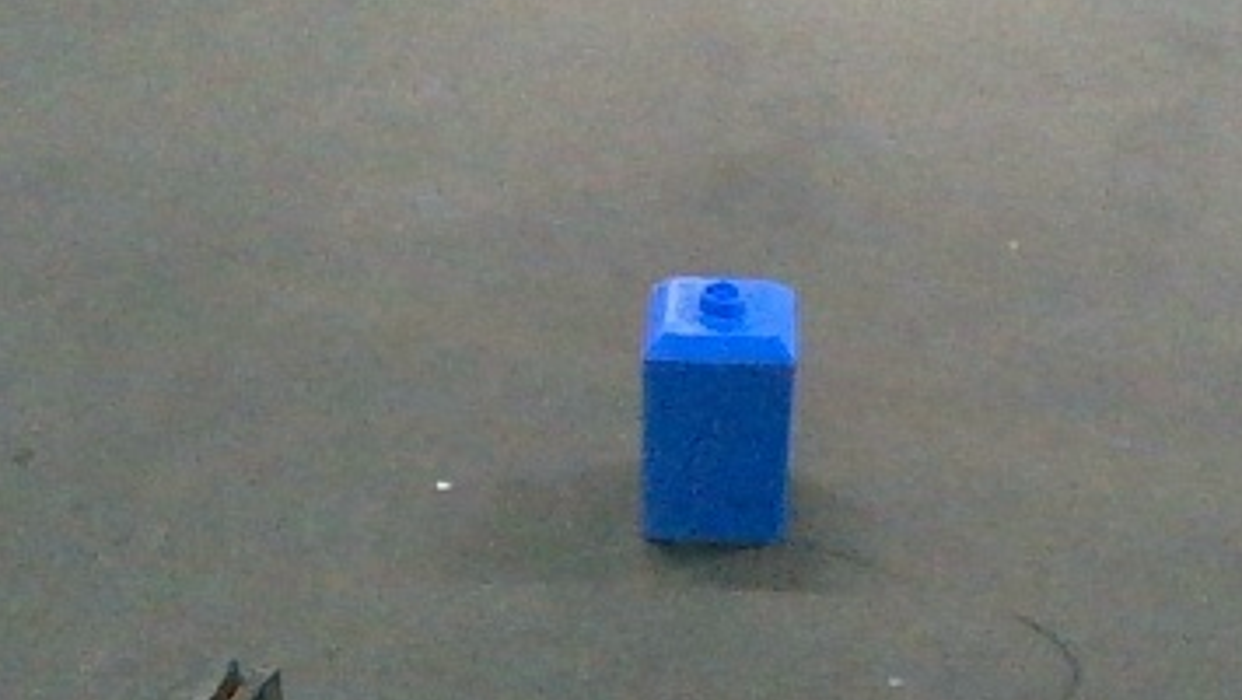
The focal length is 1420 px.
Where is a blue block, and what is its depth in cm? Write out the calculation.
Position in the image: (722, 337)
Endpoints: (717, 540), (721, 278)
Apparent span = sqrt((721 - 717)**2 + (540 - 278)**2) = 262 px
Actual span ~ 8.3 cm
Depth = focal length * actual span / apparent span = 1420 * 8.3 / 262 = 45.0 cm
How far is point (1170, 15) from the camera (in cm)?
99.5
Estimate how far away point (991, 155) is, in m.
0.75
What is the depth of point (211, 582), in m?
0.43
